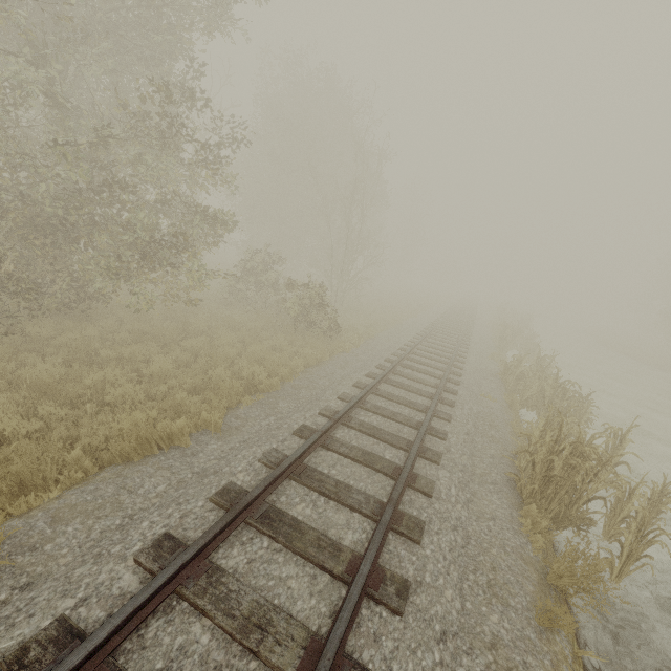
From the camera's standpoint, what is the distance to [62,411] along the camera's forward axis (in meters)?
5.81

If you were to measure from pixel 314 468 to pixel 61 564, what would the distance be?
2987mm

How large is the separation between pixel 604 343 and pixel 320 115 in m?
34.8

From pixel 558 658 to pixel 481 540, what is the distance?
131cm

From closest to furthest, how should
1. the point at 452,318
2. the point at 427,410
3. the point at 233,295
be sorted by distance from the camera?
the point at 427,410, the point at 233,295, the point at 452,318

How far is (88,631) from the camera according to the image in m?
2.68

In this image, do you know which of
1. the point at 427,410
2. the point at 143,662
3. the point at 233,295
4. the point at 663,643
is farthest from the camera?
the point at 233,295

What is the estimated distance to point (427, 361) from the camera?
490 inches

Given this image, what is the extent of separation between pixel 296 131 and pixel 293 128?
53 centimetres

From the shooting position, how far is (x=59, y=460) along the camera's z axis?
15.5 ft

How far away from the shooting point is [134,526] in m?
3.70

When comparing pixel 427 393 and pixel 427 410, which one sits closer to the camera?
pixel 427 410

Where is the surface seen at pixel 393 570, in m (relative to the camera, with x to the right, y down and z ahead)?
(0.66, 2.65, 3.78)

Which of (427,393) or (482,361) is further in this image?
(482,361)

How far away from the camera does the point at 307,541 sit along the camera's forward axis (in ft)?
12.6

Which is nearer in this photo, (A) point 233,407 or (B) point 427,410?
(A) point 233,407

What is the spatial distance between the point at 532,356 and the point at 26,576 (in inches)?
826

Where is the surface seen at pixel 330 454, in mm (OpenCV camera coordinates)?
(-79, 1999, 5637)

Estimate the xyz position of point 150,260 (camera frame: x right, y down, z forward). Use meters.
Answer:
(-5.14, -2.08, 9.32)

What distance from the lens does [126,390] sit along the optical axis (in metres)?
6.80

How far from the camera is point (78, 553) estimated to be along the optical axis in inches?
134

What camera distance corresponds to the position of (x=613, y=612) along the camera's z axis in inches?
189

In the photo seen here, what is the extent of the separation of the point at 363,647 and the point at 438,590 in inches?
44.7
